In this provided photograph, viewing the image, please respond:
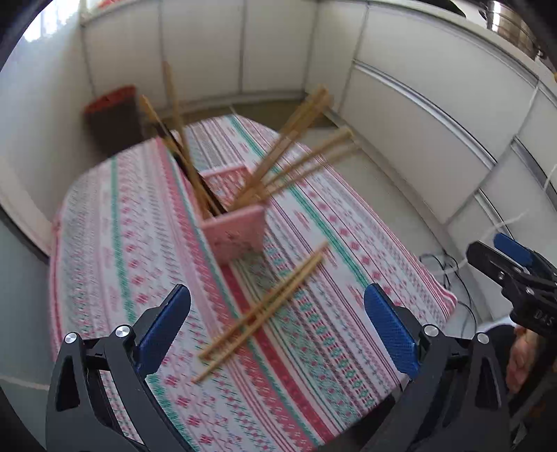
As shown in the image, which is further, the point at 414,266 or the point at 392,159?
the point at 392,159

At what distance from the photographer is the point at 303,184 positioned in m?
0.38

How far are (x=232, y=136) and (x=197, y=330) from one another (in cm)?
40.2

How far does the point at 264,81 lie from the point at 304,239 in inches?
43.96

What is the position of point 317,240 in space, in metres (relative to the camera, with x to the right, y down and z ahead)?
(0.058, 0.019, 0.319)

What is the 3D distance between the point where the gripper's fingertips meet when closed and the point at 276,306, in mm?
138

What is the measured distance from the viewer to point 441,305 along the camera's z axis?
0.870 feet

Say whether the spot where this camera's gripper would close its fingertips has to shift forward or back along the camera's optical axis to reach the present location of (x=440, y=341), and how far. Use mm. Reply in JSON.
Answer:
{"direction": "back", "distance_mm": 78}

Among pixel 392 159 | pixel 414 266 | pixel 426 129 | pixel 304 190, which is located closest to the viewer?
pixel 414 266

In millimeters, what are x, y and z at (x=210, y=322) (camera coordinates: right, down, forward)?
(-83, 117, 235)

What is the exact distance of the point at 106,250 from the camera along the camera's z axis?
0.27 m

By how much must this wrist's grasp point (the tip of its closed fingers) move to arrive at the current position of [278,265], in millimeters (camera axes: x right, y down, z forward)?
(0, 18, 159)

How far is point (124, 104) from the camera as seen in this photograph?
1.944 ft

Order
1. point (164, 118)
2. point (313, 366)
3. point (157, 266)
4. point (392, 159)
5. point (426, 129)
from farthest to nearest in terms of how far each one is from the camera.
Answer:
point (164, 118)
point (392, 159)
point (426, 129)
point (157, 266)
point (313, 366)

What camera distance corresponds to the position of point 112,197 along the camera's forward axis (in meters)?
0.33

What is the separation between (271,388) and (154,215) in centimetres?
30.9

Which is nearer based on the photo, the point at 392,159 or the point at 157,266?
the point at 157,266

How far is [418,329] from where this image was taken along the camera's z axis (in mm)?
65

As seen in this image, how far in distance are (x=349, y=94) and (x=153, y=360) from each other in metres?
1.10

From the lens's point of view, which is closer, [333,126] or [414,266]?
[414,266]

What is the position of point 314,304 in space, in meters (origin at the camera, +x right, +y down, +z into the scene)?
(0.046, 0.100, 0.262)

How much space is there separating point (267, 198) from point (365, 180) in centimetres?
73.4

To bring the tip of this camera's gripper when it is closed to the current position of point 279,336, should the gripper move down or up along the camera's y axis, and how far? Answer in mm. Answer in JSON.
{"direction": "down", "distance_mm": 96}

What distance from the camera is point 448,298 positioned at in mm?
279

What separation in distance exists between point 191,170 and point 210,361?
215mm

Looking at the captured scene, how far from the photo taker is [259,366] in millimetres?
211

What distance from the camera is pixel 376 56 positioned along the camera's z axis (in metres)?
0.59
